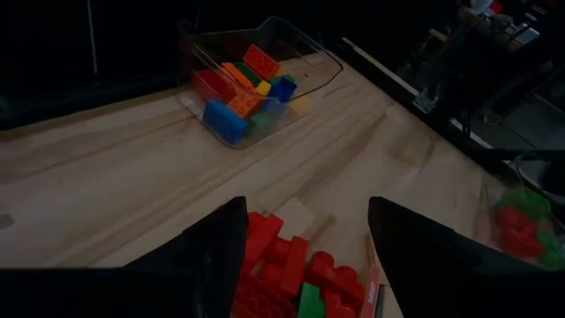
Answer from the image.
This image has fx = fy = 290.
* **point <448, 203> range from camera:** 56.4 centimeters.
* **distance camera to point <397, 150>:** 62.3 centimeters.
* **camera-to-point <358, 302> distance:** 30.6 centimeters.
